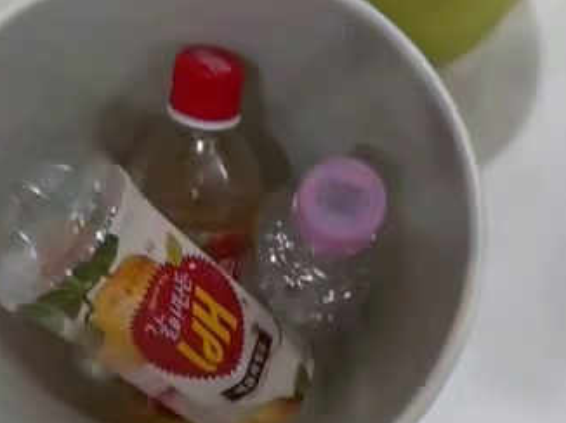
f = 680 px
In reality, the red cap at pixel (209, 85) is 3 cm wide.
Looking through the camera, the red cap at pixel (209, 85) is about 28 cm away.
